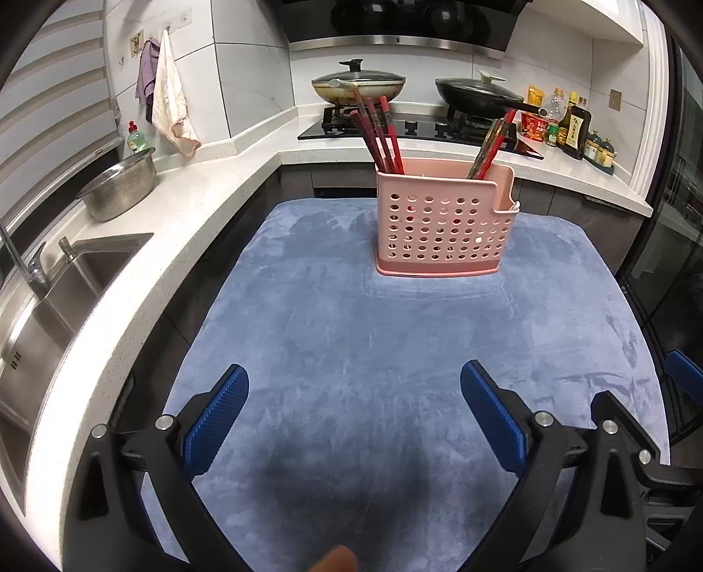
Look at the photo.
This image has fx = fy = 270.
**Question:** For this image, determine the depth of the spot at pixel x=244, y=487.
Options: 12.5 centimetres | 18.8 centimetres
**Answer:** 18.8 centimetres

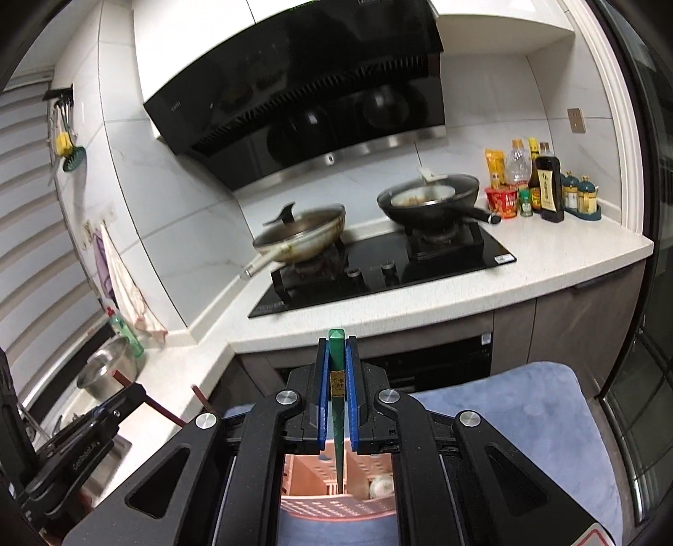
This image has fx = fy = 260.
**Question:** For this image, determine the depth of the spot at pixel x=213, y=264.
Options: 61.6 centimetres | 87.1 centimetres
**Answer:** 87.1 centimetres

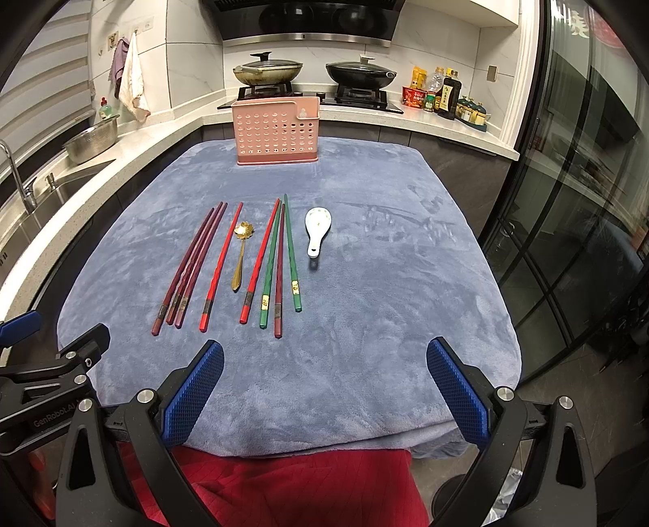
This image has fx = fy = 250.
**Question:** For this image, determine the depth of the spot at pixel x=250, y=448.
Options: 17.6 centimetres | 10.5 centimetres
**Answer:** 17.6 centimetres

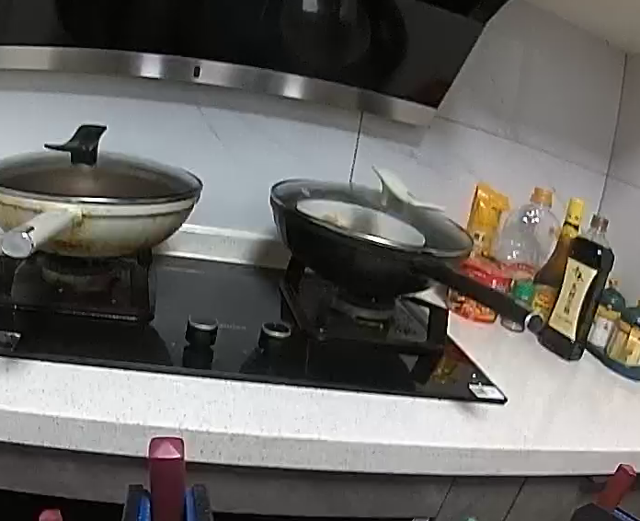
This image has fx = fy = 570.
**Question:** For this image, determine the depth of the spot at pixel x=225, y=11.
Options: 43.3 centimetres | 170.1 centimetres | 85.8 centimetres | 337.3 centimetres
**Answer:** 85.8 centimetres

